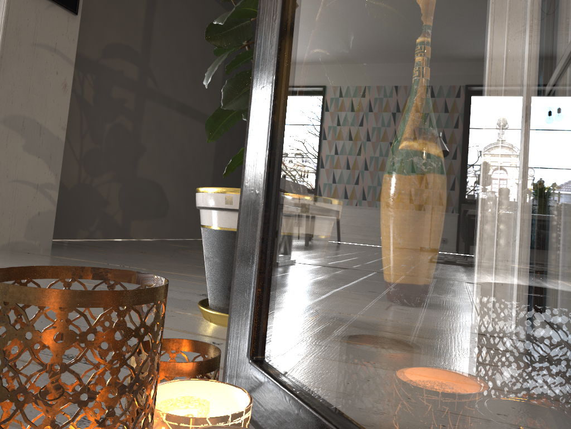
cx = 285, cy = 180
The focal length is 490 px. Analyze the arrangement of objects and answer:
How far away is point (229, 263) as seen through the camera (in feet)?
3.48

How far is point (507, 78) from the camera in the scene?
0.29 metres

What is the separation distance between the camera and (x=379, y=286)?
38cm

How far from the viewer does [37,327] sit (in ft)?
3.06

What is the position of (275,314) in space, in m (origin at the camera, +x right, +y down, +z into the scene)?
(-0.01, 0.14, 0.53)

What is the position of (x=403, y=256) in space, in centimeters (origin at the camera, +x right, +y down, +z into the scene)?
(8, 5, 35)

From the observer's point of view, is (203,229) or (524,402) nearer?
(524,402)

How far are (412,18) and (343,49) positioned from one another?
3.9 inches

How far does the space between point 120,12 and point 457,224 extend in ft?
11.8

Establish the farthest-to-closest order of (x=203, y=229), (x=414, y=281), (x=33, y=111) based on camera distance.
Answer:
1. (x=33, y=111)
2. (x=203, y=229)
3. (x=414, y=281)

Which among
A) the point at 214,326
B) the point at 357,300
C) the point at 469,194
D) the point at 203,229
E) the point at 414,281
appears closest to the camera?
the point at 469,194

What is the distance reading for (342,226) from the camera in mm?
433

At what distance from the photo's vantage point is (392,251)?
37 cm

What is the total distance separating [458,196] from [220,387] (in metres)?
0.24

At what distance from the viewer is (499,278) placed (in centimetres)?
28

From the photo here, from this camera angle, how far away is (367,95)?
1.38ft

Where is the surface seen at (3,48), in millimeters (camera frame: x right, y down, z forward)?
(-1219, -568, 2129)

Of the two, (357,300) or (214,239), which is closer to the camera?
(357,300)

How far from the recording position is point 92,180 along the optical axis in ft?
10.8

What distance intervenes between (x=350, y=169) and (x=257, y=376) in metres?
0.26

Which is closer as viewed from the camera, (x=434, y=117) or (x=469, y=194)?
(x=469, y=194)

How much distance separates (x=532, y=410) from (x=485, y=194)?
117mm

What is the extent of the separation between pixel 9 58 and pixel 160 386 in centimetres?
220
